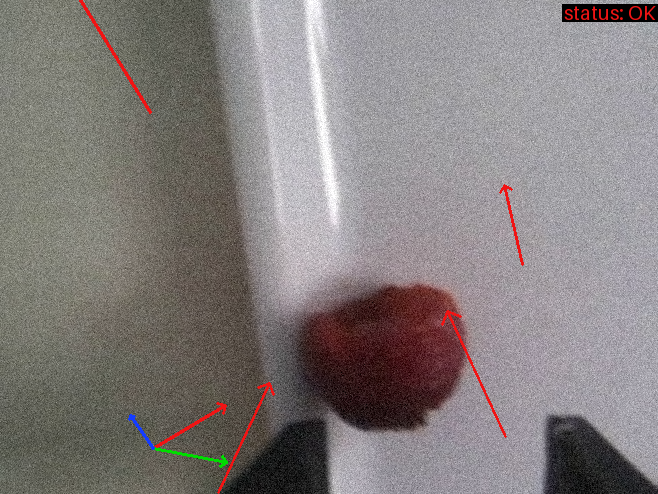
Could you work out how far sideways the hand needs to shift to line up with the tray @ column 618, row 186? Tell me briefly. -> Looks like 3.6 cm to the right.
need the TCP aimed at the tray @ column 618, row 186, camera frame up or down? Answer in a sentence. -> Camera frame says up.
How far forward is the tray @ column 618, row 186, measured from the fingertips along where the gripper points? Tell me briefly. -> 3.6 cm from the fingertips.
